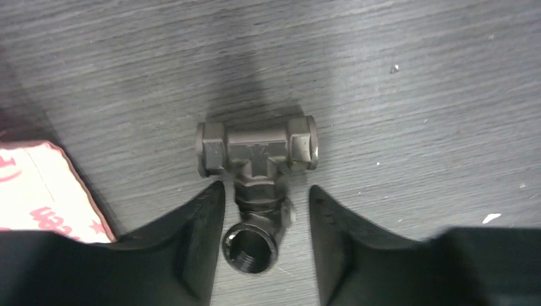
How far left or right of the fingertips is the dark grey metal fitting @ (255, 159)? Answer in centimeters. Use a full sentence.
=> The off-center distance of the dark grey metal fitting from the gripper centerline is 0.4 centimetres left.
